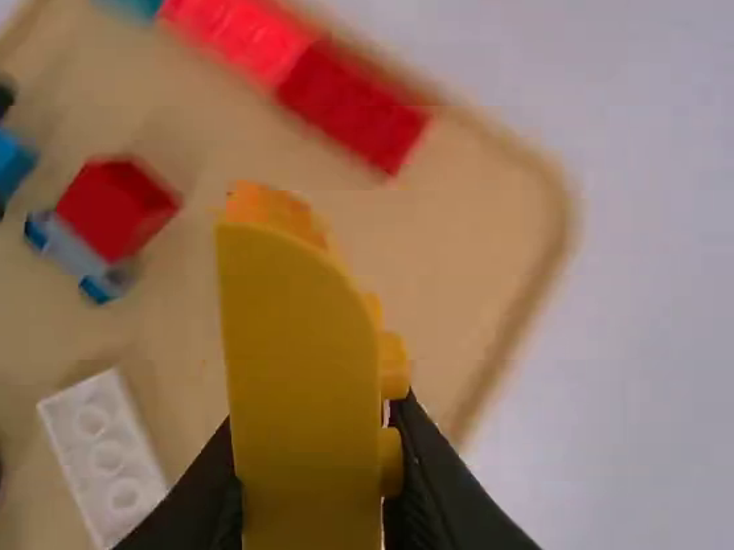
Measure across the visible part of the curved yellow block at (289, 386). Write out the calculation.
Real size: about 2.0 cm
Opposite edges: (228, 390), (380, 381)
Size in the image = sqrt((380 - 228)^2 + (390 - 381)^2) = 152 px
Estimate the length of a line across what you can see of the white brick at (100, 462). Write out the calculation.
Real size: about 3.4 cm
Opposite edges: (66, 477), (147, 442)
Size in the image = sqrt((147 - 66)^2 + (477 - 442)^2) = 88 px
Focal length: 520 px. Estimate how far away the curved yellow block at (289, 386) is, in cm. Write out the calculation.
Depth = focal length * real size / size in the image = 520 * 2.0 / 152 = 6.8 cm
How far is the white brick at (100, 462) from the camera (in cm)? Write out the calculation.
Depth = focal length * real size / size in the image = 520 * 3.4 / 88 = 20.1 cm
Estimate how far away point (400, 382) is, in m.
0.08
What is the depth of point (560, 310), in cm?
23.8
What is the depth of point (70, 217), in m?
0.20
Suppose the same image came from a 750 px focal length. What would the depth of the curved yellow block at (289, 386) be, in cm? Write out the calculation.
Depth = focal length * real size / size in the image = 750 * 2.0 / 152 = 9.9 cm
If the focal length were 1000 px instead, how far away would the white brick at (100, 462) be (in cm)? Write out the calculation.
Depth = focal length * real size / size in the image = 1000 * 3.4 / 88 = 38.6 cm
